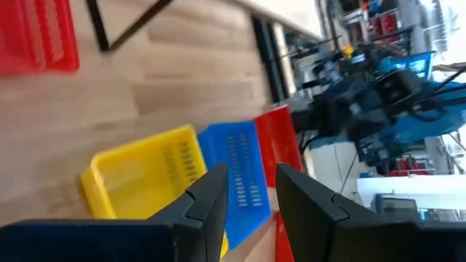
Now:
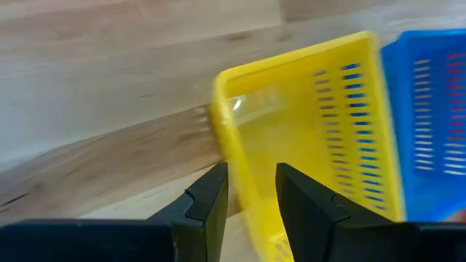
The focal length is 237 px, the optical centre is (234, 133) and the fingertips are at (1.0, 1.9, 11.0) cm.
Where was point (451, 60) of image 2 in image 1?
[242, 138]
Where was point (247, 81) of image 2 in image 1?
[114, 159]
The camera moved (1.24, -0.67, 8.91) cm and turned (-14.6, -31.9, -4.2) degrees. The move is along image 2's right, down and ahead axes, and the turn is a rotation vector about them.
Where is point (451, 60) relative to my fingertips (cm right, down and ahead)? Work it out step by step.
Match in image 1: (242, 138)
Lens distortion: small
Corrected for the turn = (242, 138) rotated by (14.6, 31.9, 4.2) degrees = (398, 76)
Shift in x = 398 − 451 = -53 px
Pixels from centre = 398 − 234 = 164 px
Depth = (focal length × move right − pixels from centre × move ahead) ÷ shift = (237 × 1.24 − 164 × 8.91) ÷ (-53) = (293.88 − 1461.24) ÷ (-53) = -1167.36 ÷ (-53) = 22.0 cm
Right of the camera ≈ 20.4 cm
Down from the camera ≈ -6.9 cm
Offset = (right, down, depth) − fingertips = (20.4, -6.9, 22.0) − (1.0, 1.9, 11.0) = (19.4, -8.8, 11.0) cm
Between the fingers? no
